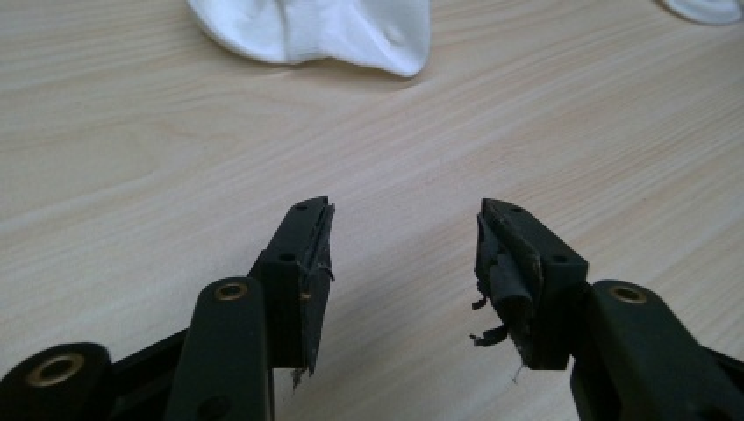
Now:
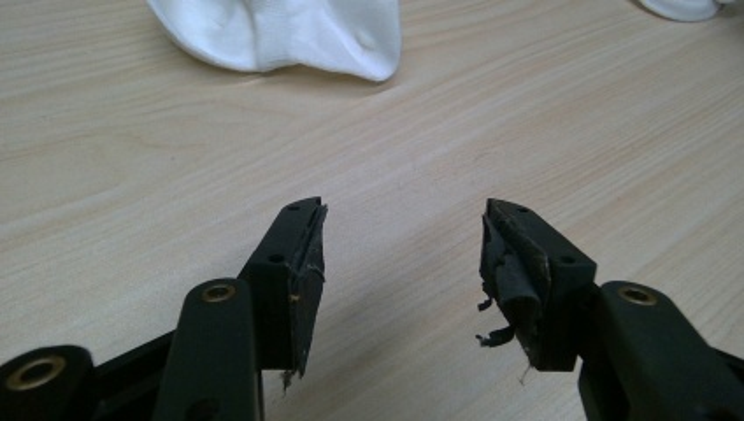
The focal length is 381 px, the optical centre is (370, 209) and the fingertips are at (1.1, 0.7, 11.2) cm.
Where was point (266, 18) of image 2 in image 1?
[296, 11]
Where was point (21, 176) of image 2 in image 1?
[58, 161]
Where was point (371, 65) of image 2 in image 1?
[399, 60]
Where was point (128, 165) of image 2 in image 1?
[162, 153]
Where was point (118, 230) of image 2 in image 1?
[153, 217]
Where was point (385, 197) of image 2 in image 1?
[414, 191]
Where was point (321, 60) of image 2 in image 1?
[351, 54]
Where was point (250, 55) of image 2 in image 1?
[280, 47]
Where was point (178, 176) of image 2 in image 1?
[210, 165]
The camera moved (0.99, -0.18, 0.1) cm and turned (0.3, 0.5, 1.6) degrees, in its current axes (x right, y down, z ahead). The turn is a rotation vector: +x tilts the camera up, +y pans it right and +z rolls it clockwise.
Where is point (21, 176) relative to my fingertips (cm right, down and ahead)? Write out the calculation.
In image 1: (58, 161)
Lens distortion: small
With the camera's turn undone = (58, 161) rotated by (-0.3, -0.5, -1.6) degrees = (51, 172)
Disparity in x = 51 - 21 = 30 px
Pixels from centre = 51 - 370 = -319 px
Depth = (focal length * move right - pixels from centre * move ahead) / disparity = (381 * 0.99 - (-319) * 0.1) / 30 = (377.19 - (-31.9)) / 30 = 409.09 / 30 = 13.6 cm
Right of the camera = (x - centre x) * depth / focal length = (21 - 370) * 13.6 / 381 = -12.5 cm
Down from the camera = (y - centre y) * depth / focal length = (176 - 209) * 13.6 / 381 = -1.2 cm
Offset = (right, down, depth) - fingertips = (-12.5, -1.2, 13.6) - (1.1, 0.7, 11.2) = (-13.6, -1.9, 2.4) cm
Between the fingers? no
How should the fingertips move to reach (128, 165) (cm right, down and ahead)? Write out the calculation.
In image 1: (162, 153)
Lens distortion: small
With the camera's turn undone = (162, 153) rotated by (-0.3, -0.5, -1.6) degrees = (156, 161)
Disparity in x = 156 - 128 = 28 px
Pixels from centre = 156 - 370 = -214 px
Depth = (focal length * move right - pixels from centre * move ahead) / disparity = (381 * 0.99 - (-214) * 0.1) / 28 = (377.19 - (-21.4)) / 28 = 398.59 / 28 = 14.2 cm
Right of the camera = (x - centre x) * depth / focal length = (128 - 370) * 14.2 / 381 = -9.0 cm
Down from the camera = (y - centre y) * depth / focal length = (165 - 209) * 14.2 / 381 = -1.6 cm
Offset = (right, down, depth) - fingertips = (-9.0, -1.6, 14.2) - (1.1, 0.7, 11.2) = (-10.1, -2.3, 3.0) cm
Between the fingers? no
